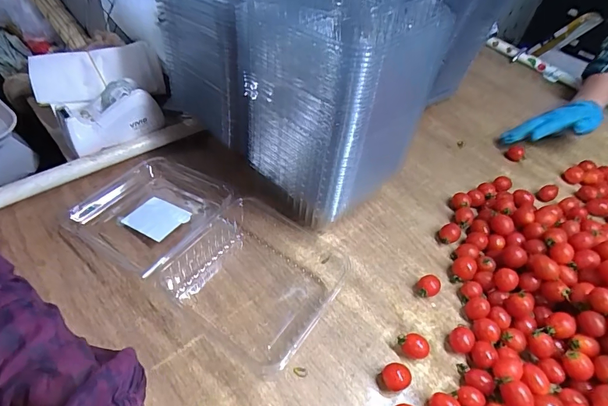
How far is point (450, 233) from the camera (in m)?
0.544
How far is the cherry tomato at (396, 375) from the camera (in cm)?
41.4
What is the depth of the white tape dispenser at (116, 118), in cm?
58.6
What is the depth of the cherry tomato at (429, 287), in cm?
49.4
